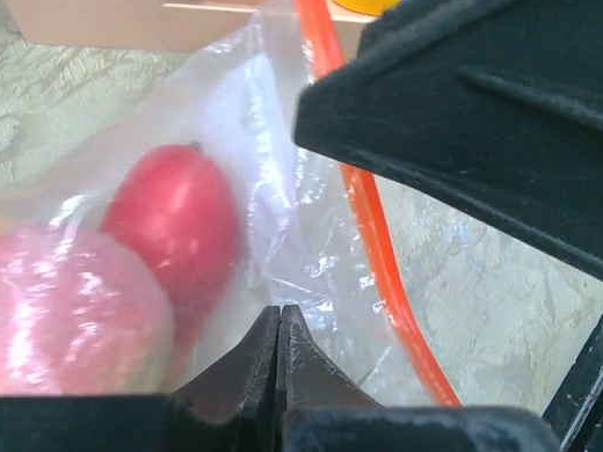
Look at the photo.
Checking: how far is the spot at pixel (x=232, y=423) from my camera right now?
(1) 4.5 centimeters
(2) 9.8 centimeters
(1) 4.5 centimeters
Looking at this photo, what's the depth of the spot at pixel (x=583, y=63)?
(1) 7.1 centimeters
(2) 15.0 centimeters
(1) 7.1 centimeters
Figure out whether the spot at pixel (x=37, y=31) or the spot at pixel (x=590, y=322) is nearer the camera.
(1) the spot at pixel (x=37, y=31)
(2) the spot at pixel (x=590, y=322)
(1) the spot at pixel (x=37, y=31)
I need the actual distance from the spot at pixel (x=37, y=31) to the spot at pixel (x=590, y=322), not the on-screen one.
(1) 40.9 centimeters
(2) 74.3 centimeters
(1) 40.9 centimeters
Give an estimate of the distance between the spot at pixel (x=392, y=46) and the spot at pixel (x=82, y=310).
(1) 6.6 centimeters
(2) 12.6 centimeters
(2) 12.6 centimeters
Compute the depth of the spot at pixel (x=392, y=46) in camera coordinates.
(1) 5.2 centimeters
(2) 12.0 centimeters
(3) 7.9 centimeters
(3) 7.9 centimeters
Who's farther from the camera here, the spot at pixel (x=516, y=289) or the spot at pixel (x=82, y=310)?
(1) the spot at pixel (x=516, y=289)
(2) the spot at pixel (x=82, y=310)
(1) the spot at pixel (x=516, y=289)
